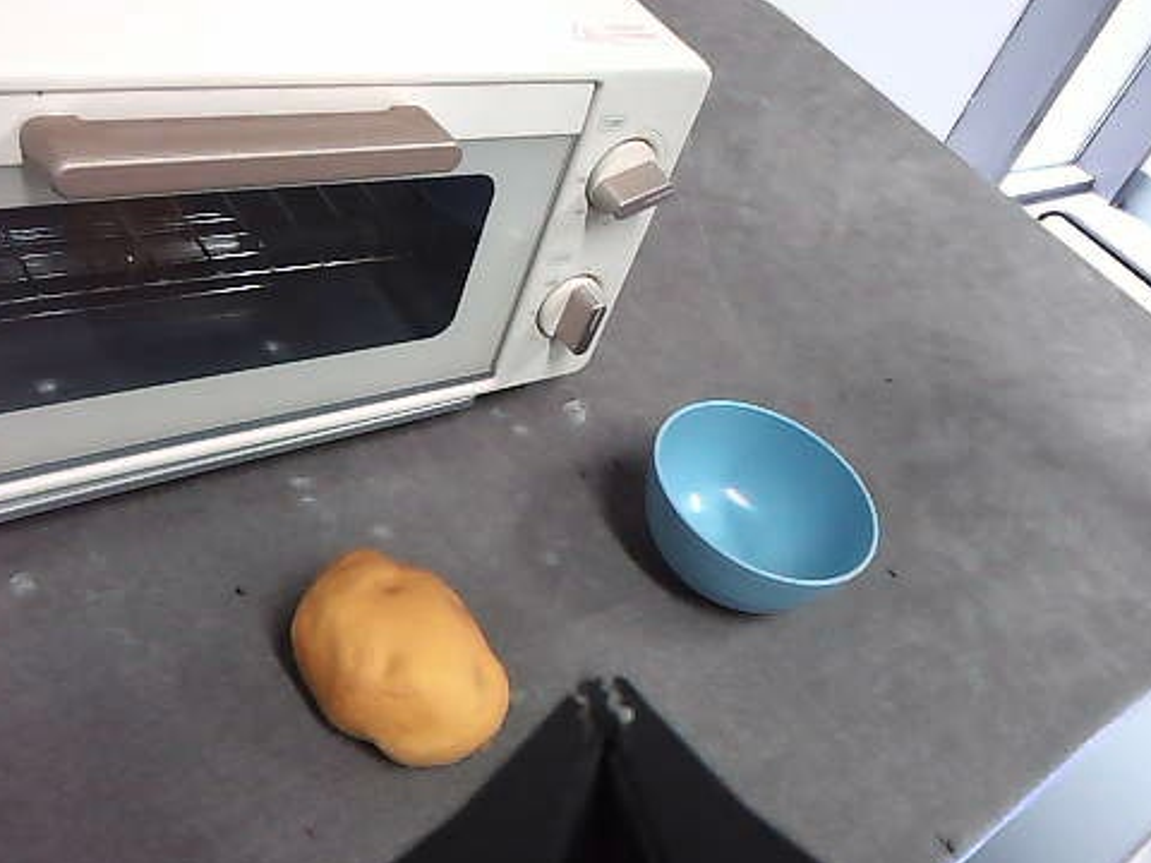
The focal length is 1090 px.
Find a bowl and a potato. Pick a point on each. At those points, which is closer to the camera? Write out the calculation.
Bowl: at (758, 507), depth ≈ 58.1 cm
Potato: at (399, 660), depth ≈ 39.6 cm
Depths: 39.6 < 58.1
Answer: potato
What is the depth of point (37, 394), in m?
0.393
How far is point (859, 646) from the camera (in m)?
0.559
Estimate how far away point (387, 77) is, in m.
0.372
